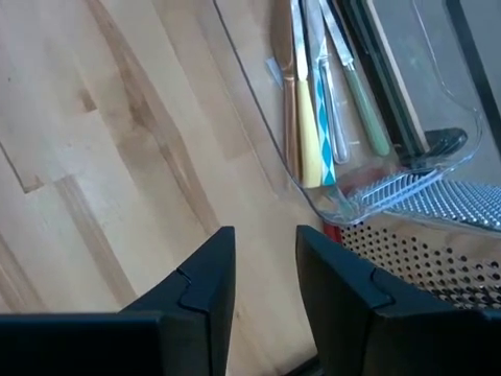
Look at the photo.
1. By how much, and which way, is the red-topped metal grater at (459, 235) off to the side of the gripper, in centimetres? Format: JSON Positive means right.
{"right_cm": 12.8}
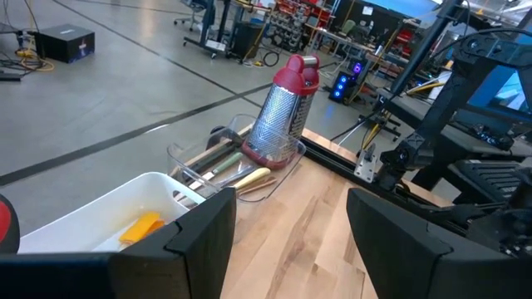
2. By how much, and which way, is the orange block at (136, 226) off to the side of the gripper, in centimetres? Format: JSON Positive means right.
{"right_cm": -20.1}
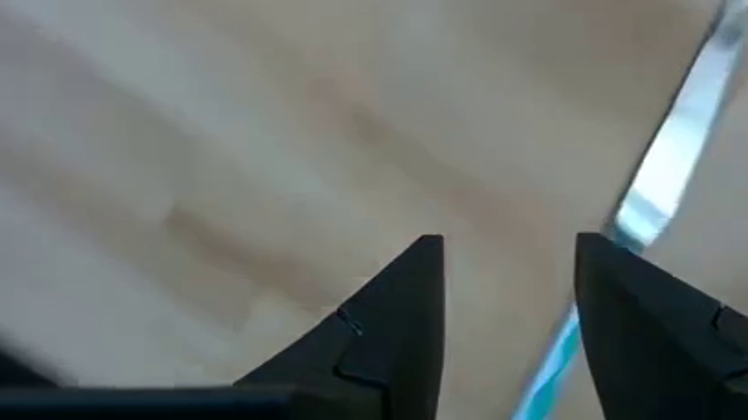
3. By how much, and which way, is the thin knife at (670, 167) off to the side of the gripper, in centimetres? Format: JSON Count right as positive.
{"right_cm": 5.8}
